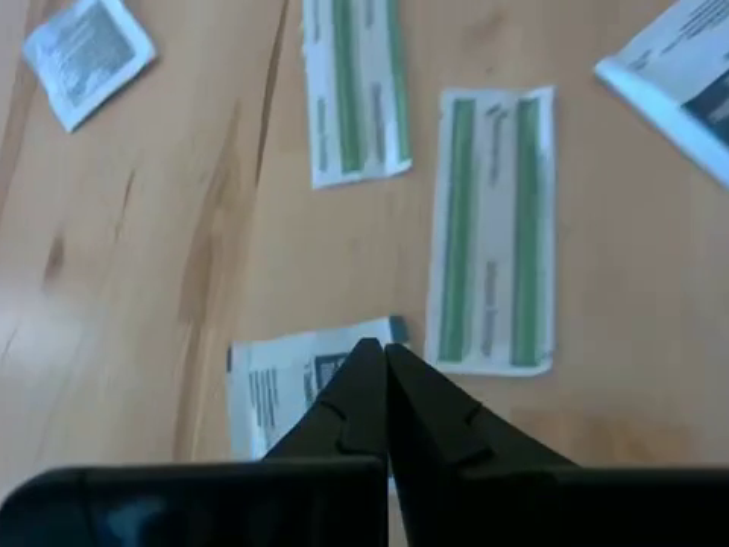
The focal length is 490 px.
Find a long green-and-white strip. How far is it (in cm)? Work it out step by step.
Position in the image: (351, 35)
Edge pixels: (308, 94), (403, 88)
Size in pixels = sqrt((403 - 308)^2 + (94 - 88)^2) = 95 px
Real size: about 3.4 cm
Depth = focal length * real size / size in pixels = 490 * 3.4 / 95 = 17.5 cm
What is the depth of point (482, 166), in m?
0.152
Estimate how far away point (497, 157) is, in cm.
15.2
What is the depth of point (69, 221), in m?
0.195
